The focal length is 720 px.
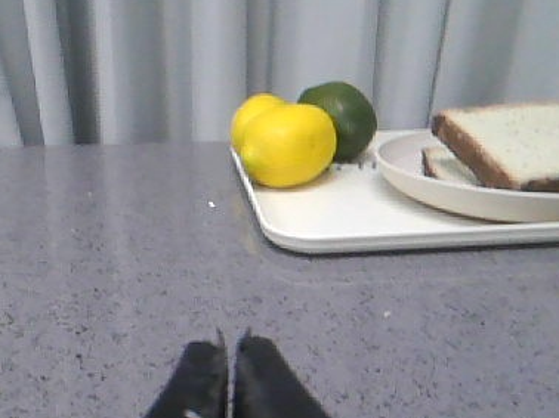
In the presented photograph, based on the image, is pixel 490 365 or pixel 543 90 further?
pixel 543 90

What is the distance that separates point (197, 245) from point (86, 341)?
12.8 centimetres

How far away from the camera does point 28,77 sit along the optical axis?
2.287 ft

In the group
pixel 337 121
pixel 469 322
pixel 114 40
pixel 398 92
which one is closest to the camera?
pixel 469 322

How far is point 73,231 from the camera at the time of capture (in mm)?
473

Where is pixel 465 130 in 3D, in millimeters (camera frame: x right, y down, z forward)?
(126, -53, 509)

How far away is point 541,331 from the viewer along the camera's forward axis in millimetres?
348

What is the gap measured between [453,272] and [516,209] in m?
0.07

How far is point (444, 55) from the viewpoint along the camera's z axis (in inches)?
29.20

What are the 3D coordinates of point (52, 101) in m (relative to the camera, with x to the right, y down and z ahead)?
(-0.219, -0.104, 0.689)

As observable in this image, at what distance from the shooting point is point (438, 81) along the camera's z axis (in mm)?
752

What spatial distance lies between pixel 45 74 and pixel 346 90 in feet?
0.94

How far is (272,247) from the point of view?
1.466ft

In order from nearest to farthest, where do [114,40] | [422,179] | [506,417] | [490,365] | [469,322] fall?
1. [506,417]
2. [490,365]
3. [469,322]
4. [422,179]
5. [114,40]

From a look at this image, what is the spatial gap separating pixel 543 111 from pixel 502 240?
0.15 m

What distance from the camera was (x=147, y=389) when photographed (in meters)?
0.30

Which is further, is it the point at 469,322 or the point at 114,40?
the point at 114,40

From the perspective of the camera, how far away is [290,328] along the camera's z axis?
348 mm

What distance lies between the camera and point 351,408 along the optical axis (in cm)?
28.6

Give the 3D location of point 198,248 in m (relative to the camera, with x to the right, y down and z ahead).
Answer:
(-0.050, 0.025, 0.443)

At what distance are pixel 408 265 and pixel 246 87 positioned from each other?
0.36 meters

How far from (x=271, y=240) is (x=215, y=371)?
1.084 ft

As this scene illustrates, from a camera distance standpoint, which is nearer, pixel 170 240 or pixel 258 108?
pixel 170 240
